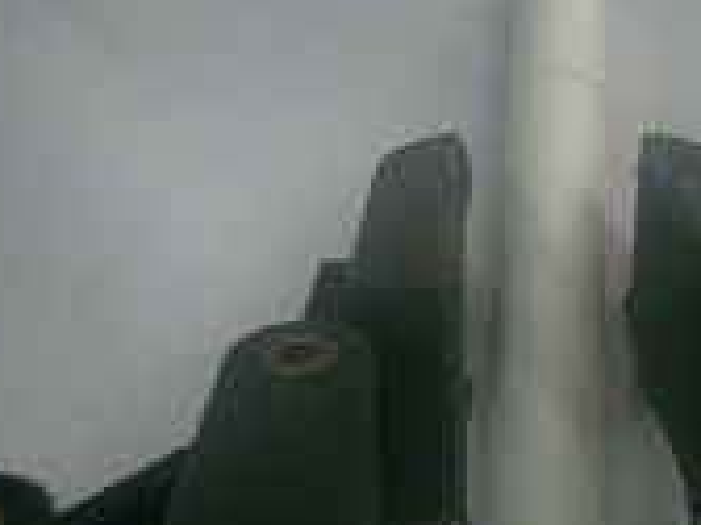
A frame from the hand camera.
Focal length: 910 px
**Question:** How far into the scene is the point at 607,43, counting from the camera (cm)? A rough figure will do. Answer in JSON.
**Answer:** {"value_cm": 12}

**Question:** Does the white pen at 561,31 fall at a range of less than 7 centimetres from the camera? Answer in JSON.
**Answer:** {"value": false}

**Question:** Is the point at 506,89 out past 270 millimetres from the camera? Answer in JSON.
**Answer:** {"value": false}

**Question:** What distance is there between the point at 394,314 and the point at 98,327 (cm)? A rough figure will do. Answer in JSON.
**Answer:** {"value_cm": 5}

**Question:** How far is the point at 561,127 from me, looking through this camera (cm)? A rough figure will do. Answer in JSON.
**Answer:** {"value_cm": 11}

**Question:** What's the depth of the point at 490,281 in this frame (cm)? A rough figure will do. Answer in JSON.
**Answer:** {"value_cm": 11}

